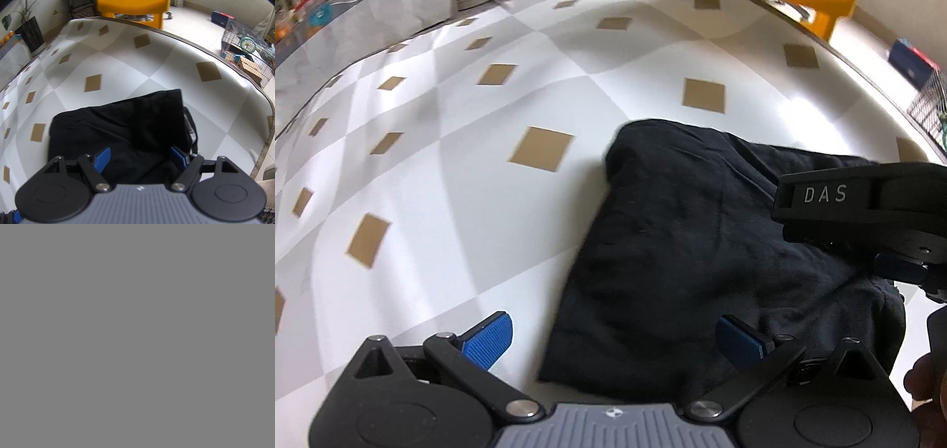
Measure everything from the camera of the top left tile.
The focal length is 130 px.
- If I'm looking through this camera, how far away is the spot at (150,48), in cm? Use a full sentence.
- The spot at (150,48) has a depth from the camera of 27.3 cm.
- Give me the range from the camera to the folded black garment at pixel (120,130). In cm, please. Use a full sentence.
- Seen from the camera, the folded black garment at pixel (120,130) lies at a depth of 19.0 cm.
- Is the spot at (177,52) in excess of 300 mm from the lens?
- no
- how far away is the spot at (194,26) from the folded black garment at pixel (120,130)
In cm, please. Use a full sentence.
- The real-world distance between the folded black garment at pixel (120,130) and the spot at (194,26) is approximately 141.8 cm.
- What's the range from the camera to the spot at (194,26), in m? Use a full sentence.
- From the lens, the spot at (194,26) is about 1.002 m away.
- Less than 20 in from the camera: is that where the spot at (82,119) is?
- yes
